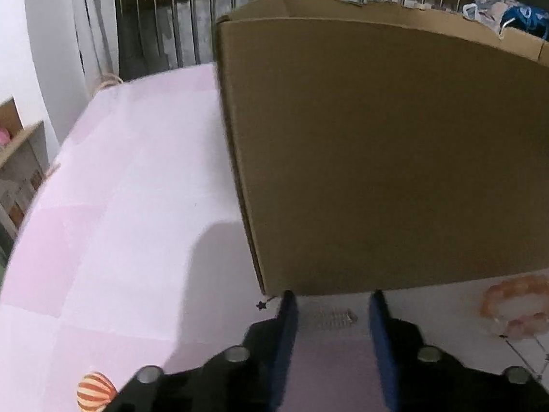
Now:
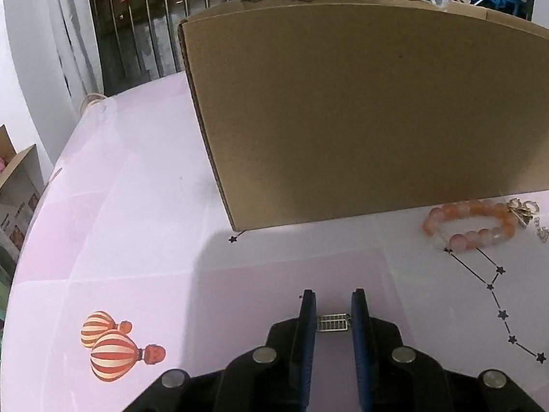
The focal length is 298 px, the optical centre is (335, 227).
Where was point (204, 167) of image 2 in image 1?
[224, 195]
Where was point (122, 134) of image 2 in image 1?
[129, 131]
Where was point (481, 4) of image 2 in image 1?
[512, 24]
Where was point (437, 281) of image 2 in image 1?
hidden
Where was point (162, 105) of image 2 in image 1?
[177, 102]
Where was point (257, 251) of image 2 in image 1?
hidden
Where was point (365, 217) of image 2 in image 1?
[420, 290]
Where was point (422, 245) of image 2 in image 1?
[479, 330]
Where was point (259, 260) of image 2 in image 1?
hidden
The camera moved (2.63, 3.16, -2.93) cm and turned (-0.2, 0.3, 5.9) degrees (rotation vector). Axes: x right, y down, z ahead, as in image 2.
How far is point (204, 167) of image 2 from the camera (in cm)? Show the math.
In image 1: (224, 195)
Lens distortion: too large to triangulate
Estimated depth: about 21.0 cm
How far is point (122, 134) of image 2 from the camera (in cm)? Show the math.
In image 1: (129, 131)
Lens distortion: too large to triangulate
Estimated depth: about 26.7 cm
